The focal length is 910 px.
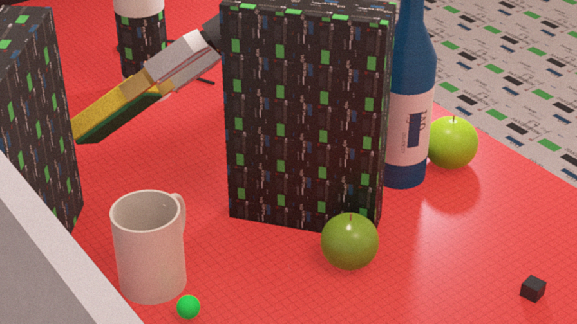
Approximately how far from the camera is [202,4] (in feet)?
5.72

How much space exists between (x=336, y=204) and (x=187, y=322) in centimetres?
23.9

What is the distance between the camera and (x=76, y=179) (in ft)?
3.88

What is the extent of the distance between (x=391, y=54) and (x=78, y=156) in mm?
511

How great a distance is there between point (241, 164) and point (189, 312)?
0.21 metres

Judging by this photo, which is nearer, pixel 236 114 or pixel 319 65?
pixel 319 65

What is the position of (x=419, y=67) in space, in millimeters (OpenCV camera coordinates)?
(165, -120, 1142)

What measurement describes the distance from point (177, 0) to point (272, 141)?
28.93 inches

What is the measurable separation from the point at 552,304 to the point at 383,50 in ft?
1.18

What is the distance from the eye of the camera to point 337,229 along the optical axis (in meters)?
1.08

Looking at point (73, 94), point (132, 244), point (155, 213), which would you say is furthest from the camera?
point (73, 94)

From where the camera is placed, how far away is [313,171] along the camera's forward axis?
1.12 meters

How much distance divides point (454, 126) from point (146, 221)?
0.45 meters

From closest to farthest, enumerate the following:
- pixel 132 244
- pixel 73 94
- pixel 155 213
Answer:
pixel 132 244 → pixel 155 213 → pixel 73 94

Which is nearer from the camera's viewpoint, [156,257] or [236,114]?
[156,257]

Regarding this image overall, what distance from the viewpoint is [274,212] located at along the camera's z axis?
1170 millimetres

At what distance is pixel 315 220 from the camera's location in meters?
1.16

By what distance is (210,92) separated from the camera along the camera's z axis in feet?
4.81

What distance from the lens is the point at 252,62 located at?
1053mm

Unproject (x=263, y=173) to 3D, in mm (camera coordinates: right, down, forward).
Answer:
(-31, 14, 1139)

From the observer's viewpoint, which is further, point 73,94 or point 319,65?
point 73,94

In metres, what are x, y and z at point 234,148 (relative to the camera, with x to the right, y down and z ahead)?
(-0.068, -0.016, 1.131)

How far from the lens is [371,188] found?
1.11 metres
